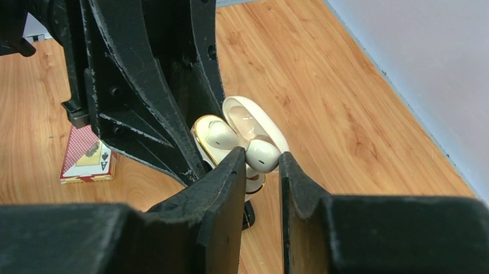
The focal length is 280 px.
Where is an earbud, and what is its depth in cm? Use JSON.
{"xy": [221, 138], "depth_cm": 15.1}
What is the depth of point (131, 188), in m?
0.42
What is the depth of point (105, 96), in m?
0.15
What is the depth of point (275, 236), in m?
0.42
